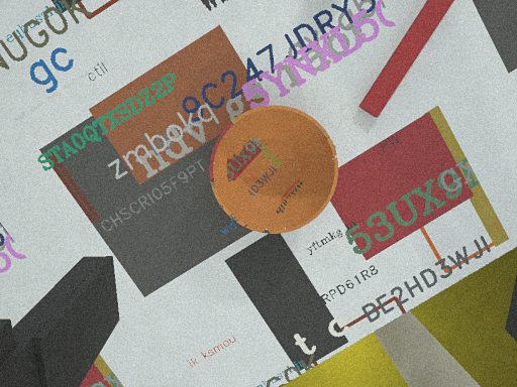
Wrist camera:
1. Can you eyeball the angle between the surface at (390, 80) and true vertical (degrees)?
about 90°
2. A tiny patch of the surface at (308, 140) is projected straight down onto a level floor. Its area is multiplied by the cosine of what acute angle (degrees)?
about 52°
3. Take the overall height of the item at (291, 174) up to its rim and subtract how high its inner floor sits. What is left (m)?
about 0.028 m
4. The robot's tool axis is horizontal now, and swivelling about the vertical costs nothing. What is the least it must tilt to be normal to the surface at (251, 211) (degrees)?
about 36°
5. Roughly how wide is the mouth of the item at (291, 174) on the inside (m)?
about 0.081 m
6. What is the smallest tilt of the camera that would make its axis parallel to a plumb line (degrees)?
about 9°
